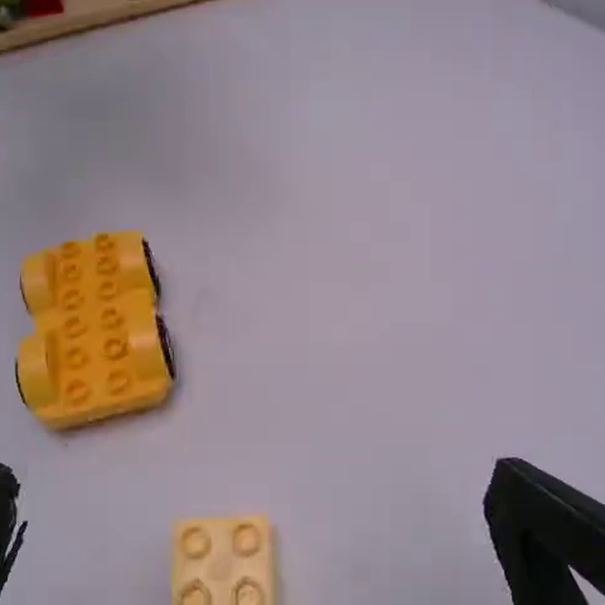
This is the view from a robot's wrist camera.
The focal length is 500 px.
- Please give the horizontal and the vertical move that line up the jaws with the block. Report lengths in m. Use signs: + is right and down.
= (-0.010, 0.065)
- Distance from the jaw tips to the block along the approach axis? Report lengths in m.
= 0.032
